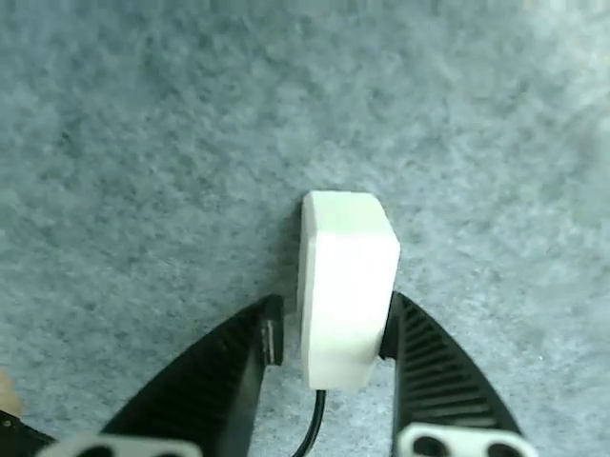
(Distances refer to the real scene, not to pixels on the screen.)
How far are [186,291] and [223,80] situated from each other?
7.0cm

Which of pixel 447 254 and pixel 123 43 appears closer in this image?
pixel 123 43

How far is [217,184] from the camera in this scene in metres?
0.12

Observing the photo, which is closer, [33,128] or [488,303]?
[33,128]

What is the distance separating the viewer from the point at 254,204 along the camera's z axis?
12.2 cm

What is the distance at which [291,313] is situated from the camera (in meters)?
0.15

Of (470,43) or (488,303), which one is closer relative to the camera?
(470,43)

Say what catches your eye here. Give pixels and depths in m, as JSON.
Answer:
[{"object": "white plug", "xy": [349, 267], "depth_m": 0.099}]

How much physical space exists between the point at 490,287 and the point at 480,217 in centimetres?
2.8

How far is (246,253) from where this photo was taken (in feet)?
0.43

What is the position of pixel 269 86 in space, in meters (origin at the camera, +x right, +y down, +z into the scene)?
(-0.011, -0.035, 0.104)

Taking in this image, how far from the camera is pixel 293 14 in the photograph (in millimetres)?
96

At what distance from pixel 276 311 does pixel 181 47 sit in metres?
0.07

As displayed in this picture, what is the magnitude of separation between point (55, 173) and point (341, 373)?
0.10m

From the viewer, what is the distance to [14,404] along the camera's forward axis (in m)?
0.17

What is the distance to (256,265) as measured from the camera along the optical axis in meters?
0.14

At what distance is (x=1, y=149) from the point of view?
0.11 m

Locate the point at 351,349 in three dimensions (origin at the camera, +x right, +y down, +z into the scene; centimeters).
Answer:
(0.9, 3.2, 11.4)
